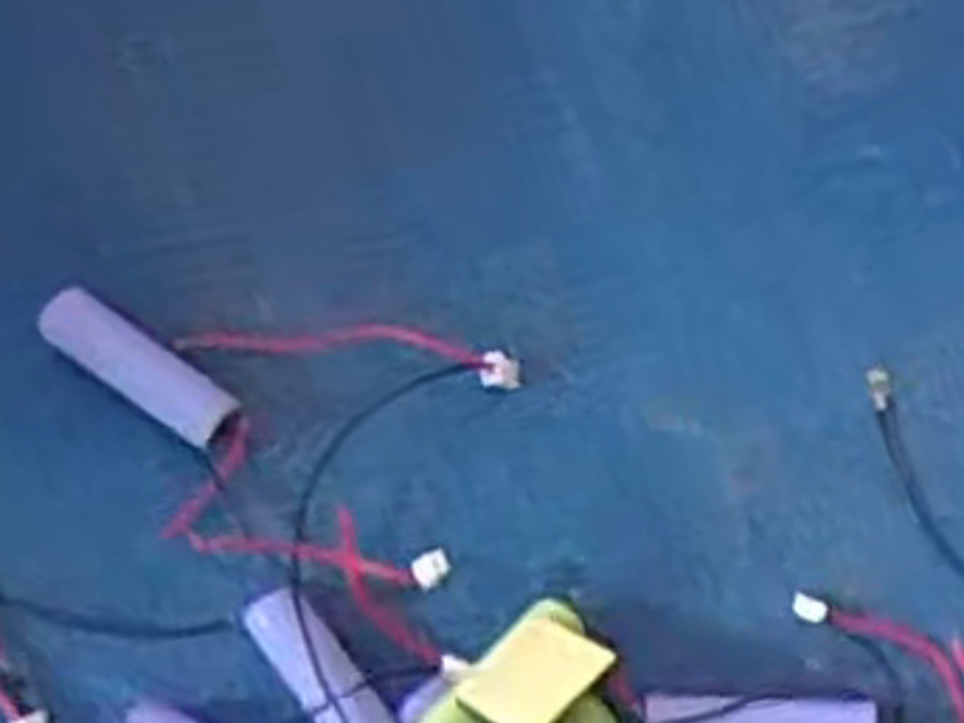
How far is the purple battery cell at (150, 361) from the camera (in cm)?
41.3
